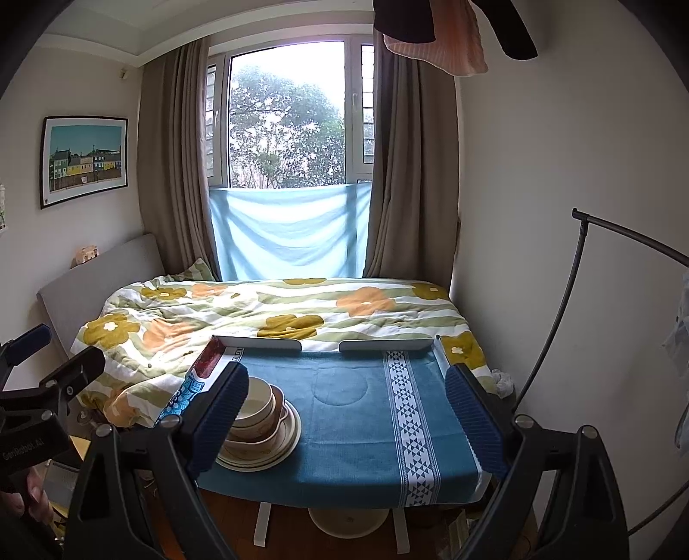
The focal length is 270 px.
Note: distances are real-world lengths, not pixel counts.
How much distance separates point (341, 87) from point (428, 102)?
0.61 metres

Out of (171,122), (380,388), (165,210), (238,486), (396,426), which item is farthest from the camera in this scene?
(165,210)

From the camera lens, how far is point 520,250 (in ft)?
2.77

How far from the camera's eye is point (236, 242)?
177.2 cm

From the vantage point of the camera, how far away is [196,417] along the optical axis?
0.08 meters

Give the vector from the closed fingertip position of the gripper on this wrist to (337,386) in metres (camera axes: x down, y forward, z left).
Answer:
(0.176, 0.453, 0.018)

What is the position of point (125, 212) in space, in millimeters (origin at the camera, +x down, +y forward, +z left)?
(-552, 1266, 1485)

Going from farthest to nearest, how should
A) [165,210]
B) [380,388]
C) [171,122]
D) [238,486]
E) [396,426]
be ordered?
[165,210] > [171,122] > [380,388] > [396,426] > [238,486]

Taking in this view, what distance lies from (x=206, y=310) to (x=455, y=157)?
64.37 inches

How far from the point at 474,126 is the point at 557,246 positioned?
2.815 feet

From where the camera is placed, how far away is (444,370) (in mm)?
585

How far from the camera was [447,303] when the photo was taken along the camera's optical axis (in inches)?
50.58

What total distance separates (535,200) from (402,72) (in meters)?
1.13

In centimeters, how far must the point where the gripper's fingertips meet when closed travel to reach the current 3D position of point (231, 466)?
38.3

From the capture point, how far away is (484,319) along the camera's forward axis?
1151 millimetres

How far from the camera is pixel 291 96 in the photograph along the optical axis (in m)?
1.42

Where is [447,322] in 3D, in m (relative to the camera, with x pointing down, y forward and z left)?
(0.127, 1.135, -0.465)

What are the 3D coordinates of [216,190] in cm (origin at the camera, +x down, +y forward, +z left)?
(-73.6, 161.9, 91.6)

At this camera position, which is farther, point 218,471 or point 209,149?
point 209,149

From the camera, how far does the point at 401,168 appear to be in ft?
4.57

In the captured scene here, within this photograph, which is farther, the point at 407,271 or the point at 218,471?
the point at 407,271

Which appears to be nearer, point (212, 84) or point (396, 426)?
point (396, 426)

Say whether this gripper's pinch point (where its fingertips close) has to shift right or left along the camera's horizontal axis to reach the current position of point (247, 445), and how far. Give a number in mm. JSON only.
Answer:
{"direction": "left", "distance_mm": 155}

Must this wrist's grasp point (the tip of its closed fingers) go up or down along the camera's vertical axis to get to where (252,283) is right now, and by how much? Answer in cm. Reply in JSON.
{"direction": "up", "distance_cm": 9.8}

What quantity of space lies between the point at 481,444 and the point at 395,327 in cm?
106.5

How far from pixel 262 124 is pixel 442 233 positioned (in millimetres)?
1412

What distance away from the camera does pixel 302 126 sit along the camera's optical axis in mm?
1510
